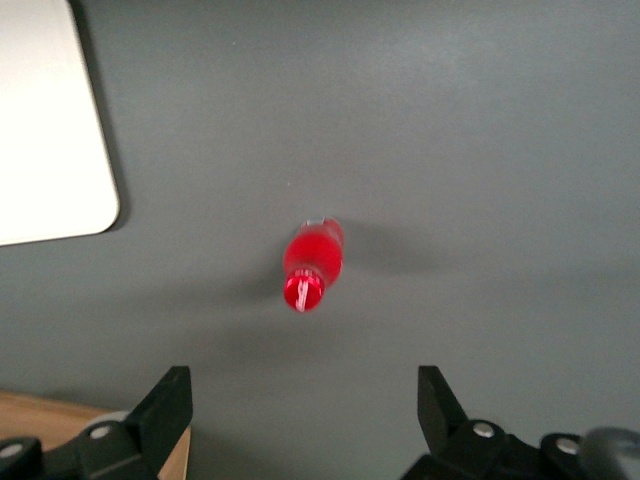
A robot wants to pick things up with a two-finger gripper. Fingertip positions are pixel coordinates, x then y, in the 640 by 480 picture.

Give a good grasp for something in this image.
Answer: [[277, 269], [338, 279]]

